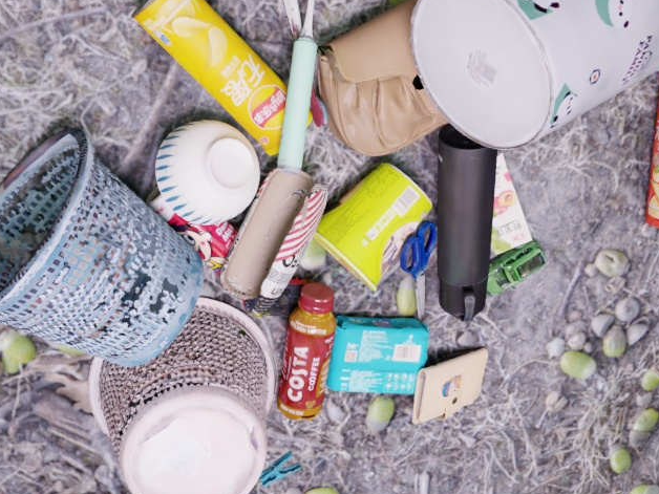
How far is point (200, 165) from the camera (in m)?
1.020
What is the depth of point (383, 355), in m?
1.178
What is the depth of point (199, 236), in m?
1.074
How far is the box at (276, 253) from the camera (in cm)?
107.1
